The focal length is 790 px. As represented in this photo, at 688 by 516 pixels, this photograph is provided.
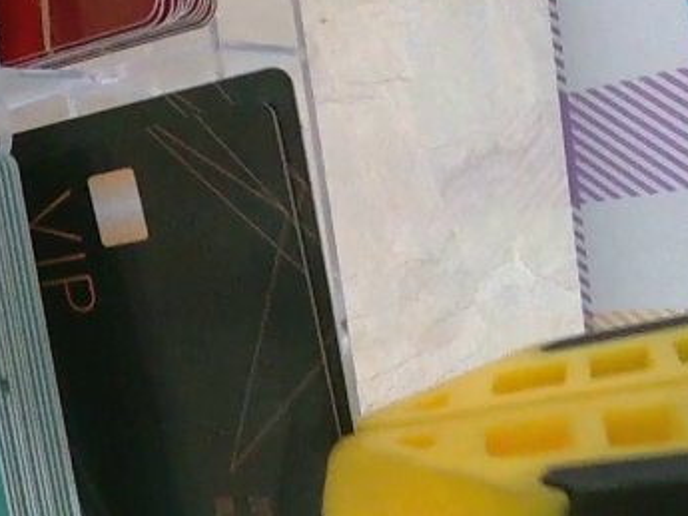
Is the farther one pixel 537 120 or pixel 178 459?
pixel 537 120

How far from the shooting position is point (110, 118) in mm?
112

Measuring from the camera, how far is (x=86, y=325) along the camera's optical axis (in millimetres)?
115

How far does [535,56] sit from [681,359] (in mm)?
475

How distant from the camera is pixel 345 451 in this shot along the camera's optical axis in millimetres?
105

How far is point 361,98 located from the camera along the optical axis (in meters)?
0.352

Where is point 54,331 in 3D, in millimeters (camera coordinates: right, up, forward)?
(-45, -11, 117)

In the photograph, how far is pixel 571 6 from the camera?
642 millimetres

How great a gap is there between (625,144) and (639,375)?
55.9 cm

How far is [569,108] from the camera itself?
64.8 centimetres

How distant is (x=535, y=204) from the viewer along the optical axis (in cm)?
52.8

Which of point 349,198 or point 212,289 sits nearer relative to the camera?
point 212,289

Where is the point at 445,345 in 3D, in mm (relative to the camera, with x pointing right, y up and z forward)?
(49, -44, 401)

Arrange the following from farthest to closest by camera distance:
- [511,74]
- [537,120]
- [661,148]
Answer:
[661,148], [537,120], [511,74]

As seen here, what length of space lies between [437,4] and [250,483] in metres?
0.363

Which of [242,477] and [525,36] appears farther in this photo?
[525,36]

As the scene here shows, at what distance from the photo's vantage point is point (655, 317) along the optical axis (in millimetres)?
631

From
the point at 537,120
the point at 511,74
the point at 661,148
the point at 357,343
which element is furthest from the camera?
the point at 661,148

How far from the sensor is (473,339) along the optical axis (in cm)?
43.0

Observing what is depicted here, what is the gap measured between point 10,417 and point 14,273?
0.81 inches

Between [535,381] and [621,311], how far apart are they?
557mm

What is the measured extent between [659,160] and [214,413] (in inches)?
22.53

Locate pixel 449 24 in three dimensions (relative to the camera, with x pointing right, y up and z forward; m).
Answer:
(0.055, 0.125, 0.440)
